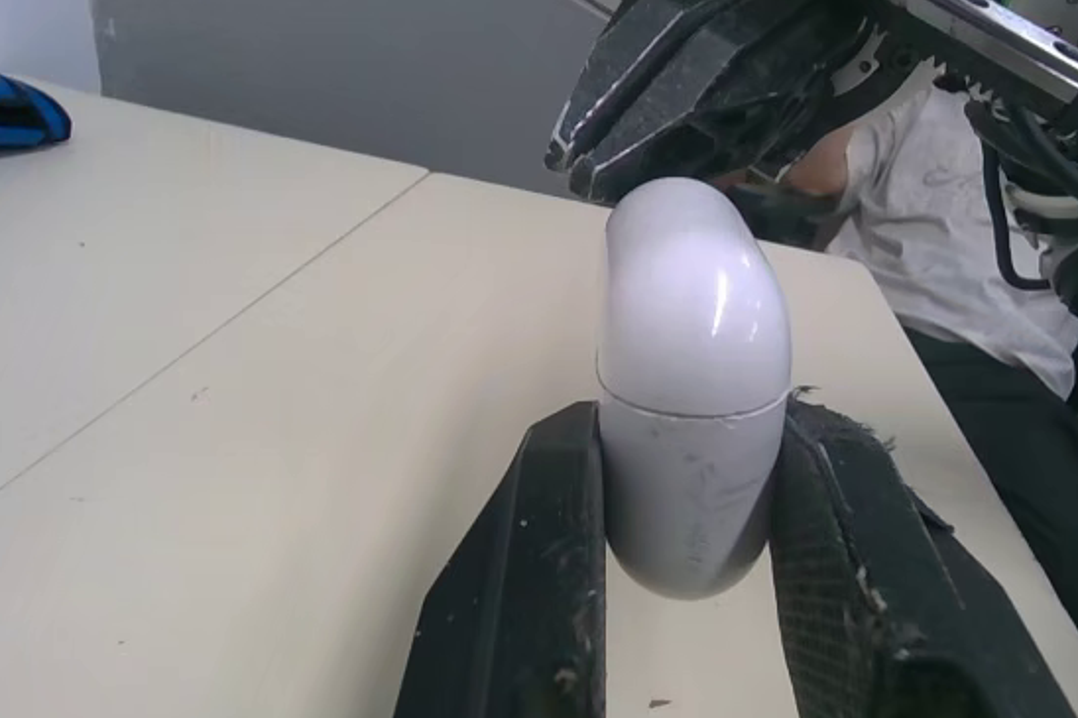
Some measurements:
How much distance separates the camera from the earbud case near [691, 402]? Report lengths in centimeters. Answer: Depth: 7.6cm.
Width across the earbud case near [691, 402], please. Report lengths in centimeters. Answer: 1.9cm wide.
